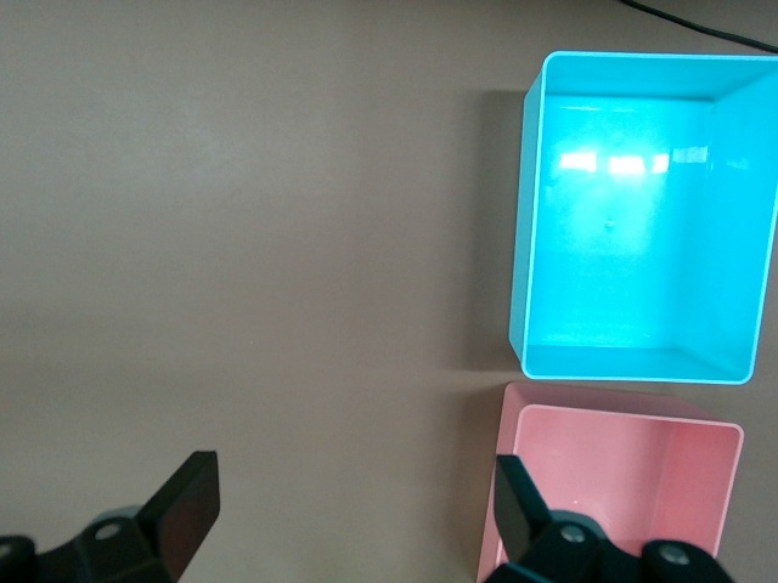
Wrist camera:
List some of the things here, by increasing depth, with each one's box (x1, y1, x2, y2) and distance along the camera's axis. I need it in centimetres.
1. blue plastic bin: [509, 52, 778, 384]; 54.8 cm
2. pink plastic bin: [478, 383, 743, 582]; 59.5 cm

